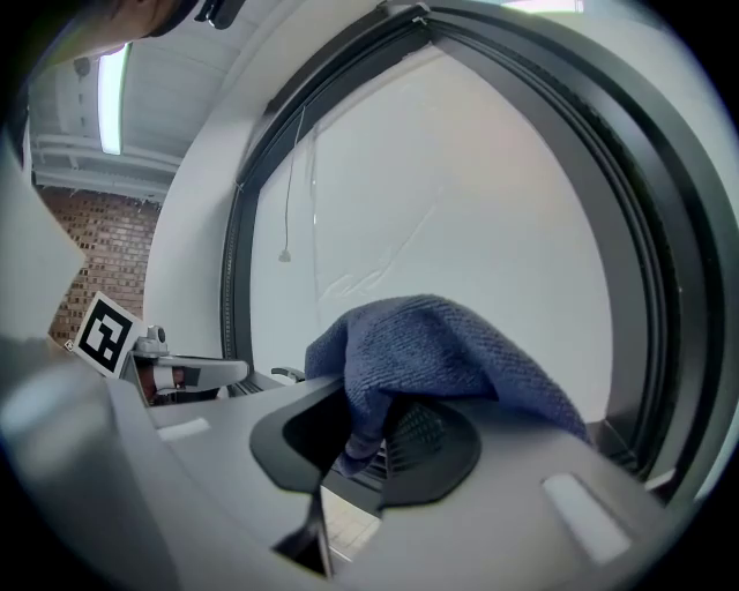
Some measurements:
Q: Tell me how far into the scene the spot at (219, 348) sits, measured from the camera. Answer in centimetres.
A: 49.5 cm
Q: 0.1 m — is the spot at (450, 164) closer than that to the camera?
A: No
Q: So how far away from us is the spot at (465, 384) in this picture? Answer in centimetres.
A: 6.2 cm
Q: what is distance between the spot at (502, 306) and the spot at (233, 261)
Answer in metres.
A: 0.719 m
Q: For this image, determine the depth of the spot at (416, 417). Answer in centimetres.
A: 7.0 cm
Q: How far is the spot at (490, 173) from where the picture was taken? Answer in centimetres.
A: 15.2 cm
